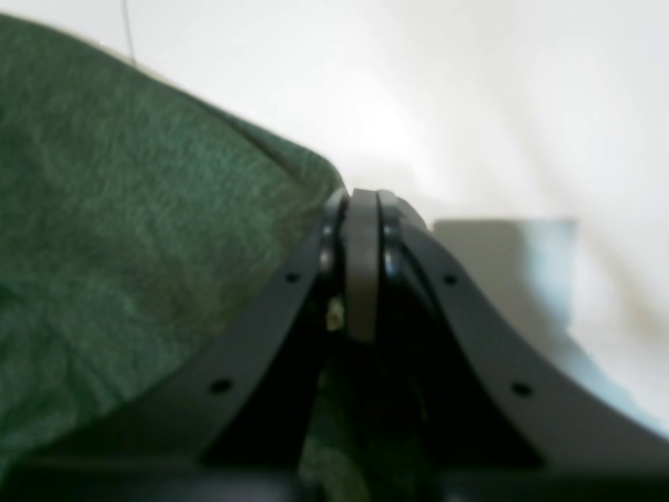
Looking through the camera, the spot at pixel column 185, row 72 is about 13 cm away.
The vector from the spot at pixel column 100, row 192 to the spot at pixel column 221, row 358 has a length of 10 cm.
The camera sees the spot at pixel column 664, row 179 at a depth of 10 cm.
